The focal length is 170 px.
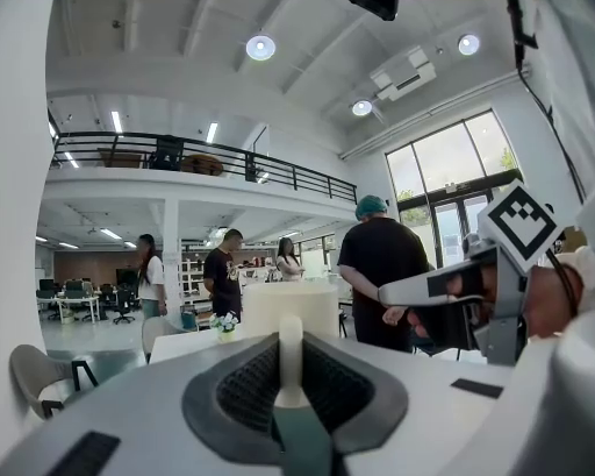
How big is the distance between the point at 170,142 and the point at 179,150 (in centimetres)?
27.4

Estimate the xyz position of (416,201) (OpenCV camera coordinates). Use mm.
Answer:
(3574, -1110, 4759)

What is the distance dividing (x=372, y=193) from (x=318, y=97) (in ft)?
11.556

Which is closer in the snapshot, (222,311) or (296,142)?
(222,311)

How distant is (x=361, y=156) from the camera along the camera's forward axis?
5945 millimetres

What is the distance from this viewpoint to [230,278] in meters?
1.784

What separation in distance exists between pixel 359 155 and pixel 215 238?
5460 mm

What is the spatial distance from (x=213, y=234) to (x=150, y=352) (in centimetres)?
253.6

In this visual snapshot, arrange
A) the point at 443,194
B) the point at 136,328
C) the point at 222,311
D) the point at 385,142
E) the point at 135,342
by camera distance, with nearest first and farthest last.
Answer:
the point at 222,311 → the point at 135,342 → the point at 136,328 → the point at 443,194 → the point at 385,142

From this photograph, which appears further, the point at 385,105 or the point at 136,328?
the point at 385,105

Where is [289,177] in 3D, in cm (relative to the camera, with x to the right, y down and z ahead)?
(-18.0, -151.7, 430.3)

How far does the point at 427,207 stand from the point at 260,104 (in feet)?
18.213

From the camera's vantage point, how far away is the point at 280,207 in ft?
12.338

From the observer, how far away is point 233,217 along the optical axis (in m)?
4.474

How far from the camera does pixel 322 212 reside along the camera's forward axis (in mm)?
4514

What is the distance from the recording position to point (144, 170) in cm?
220.2

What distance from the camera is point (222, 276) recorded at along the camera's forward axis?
5.711 ft

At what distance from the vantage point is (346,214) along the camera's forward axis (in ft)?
16.812

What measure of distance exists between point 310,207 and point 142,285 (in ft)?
12.058

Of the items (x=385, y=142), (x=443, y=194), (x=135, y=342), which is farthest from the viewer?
(x=385, y=142)

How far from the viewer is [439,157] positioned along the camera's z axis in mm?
4214

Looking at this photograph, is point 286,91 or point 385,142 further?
point 385,142

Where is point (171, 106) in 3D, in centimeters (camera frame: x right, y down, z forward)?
(-365.0, -398.4, 384.8)
